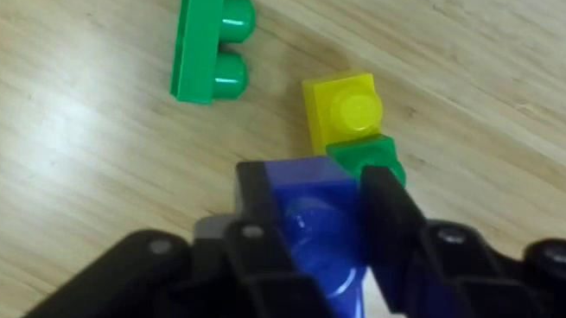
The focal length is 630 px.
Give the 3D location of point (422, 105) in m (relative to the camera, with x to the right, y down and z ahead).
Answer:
(0.081, -0.032, 0.386)

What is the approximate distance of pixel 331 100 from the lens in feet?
1.11

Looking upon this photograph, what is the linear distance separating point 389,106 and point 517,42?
8.2 centimetres

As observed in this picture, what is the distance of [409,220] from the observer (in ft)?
0.47

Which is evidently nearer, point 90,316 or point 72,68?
point 90,316

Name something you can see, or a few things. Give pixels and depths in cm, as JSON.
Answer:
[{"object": "tower", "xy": [339, 109], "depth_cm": 32.4}, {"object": "blue block", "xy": [315, 208], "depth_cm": 16.3}, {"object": "small green brick", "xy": [199, 45], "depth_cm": 33.0}]

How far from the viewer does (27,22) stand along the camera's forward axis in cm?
34.5

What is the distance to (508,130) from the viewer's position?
39.6 cm

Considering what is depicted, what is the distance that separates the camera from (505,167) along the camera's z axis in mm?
401

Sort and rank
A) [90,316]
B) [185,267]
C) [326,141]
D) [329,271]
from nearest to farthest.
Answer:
[90,316]
[185,267]
[329,271]
[326,141]

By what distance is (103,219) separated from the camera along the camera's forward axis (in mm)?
375

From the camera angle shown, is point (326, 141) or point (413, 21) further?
point (413, 21)

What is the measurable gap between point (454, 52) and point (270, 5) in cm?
11.1

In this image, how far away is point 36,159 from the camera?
362 mm

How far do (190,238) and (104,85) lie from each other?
0.346 feet

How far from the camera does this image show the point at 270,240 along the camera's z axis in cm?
12.6

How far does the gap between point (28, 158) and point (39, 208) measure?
0.03 meters

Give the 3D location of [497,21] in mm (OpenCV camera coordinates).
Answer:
(123, -80, 381)
